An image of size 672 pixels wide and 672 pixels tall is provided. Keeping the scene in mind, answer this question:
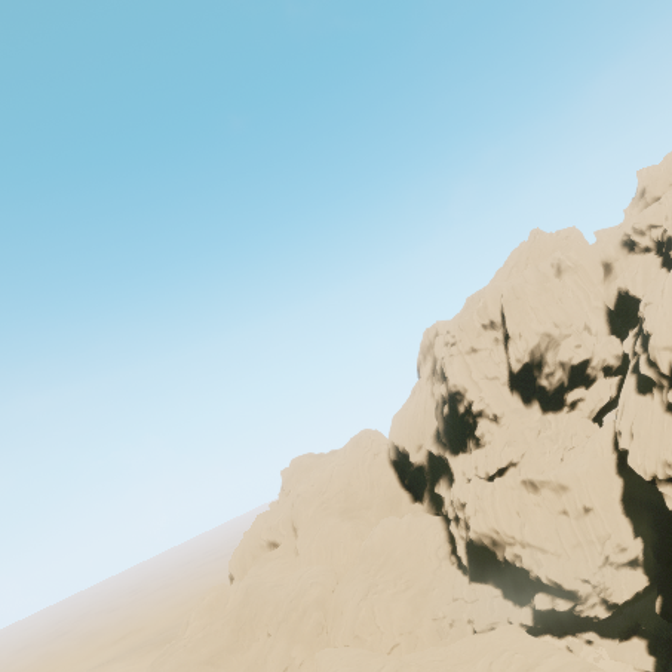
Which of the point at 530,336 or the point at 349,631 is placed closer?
the point at 530,336

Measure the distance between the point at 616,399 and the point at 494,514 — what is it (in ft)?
83.9

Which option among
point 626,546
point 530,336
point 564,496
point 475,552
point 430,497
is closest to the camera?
point 626,546

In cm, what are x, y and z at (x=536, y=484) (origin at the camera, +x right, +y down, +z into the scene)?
(2311, 1674, 5740)

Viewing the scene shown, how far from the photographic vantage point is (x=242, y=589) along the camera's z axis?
251ft

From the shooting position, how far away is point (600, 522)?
176 feet

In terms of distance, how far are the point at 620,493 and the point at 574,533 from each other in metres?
6.70

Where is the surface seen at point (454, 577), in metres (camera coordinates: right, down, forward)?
(15.75, 31.71, 67.35)

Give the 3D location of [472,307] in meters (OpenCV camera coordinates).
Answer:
(18.56, -4.20, 64.95)

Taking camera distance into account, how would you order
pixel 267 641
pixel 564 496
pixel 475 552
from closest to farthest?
pixel 564 496
pixel 475 552
pixel 267 641

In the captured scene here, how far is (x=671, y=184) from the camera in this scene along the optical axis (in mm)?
66818

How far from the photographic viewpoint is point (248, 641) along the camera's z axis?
230 feet

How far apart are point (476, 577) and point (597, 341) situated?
35449 mm

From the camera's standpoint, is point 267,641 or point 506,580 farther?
point 267,641

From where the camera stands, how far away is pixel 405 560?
7212 centimetres

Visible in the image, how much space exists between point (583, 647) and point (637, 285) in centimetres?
4195

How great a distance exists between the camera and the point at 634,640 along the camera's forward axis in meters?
54.4

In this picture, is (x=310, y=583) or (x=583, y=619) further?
(x=310, y=583)

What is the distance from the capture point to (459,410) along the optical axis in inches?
2582

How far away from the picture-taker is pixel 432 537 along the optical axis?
7270 centimetres

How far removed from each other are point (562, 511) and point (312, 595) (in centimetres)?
3620

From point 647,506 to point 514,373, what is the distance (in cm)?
1911

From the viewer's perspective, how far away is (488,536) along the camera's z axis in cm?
5990
